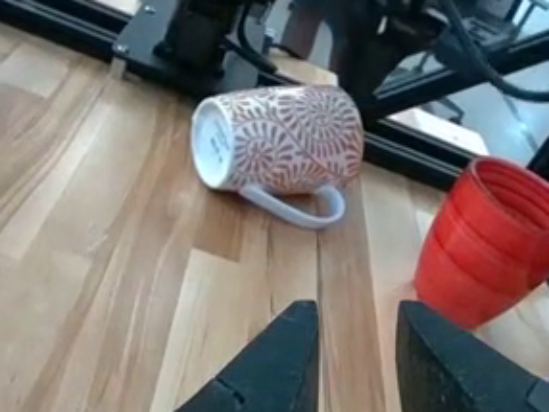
the patterned mug at (275, 133) width estimate = 0.126 m
the patterned mug at (275, 133) depth from viewpoint = 0.439 m
